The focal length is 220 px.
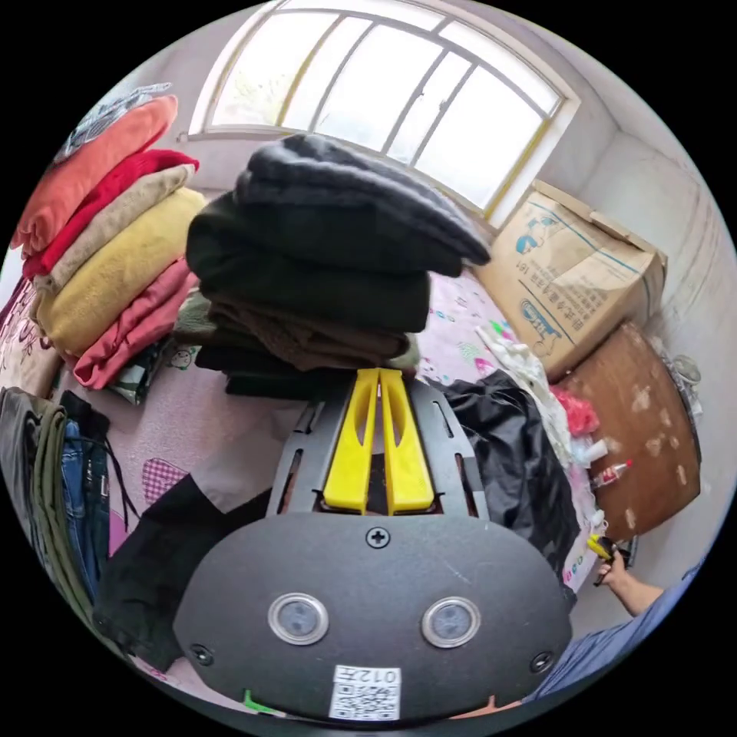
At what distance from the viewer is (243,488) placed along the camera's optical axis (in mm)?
257

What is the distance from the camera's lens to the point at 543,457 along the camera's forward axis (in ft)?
1.628

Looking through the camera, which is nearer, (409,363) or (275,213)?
(275,213)

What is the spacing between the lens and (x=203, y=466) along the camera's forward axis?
0.247 metres

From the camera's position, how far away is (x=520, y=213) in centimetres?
108.4

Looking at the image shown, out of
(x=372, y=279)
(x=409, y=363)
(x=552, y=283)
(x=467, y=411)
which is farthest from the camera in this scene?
(x=552, y=283)

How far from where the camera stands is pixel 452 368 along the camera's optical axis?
666mm

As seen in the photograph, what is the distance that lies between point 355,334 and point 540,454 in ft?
2.077

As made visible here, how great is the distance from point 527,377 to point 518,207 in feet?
4.686

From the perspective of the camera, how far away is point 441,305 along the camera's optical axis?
91.1cm

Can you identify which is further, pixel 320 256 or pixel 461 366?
pixel 461 366

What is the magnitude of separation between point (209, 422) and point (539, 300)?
1.528 m

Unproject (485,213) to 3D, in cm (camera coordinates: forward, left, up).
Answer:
(138.2, -98.1, 139.0)

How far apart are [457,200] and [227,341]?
6.178ft

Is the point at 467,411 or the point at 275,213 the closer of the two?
the point at 275,213

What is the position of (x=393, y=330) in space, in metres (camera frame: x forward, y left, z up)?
(0.257, -0.027, 0.055)

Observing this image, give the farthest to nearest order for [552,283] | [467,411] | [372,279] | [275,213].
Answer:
[552,283] → [467,411] → [372,279] → [275,213]

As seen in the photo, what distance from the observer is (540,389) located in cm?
75.3

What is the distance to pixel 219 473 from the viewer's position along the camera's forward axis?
253mm

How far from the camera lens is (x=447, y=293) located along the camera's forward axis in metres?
1.037

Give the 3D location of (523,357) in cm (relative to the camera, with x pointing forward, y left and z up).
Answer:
(93.1, -77.3, 9.3)

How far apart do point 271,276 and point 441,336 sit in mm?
673

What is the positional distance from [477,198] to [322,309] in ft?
6.639
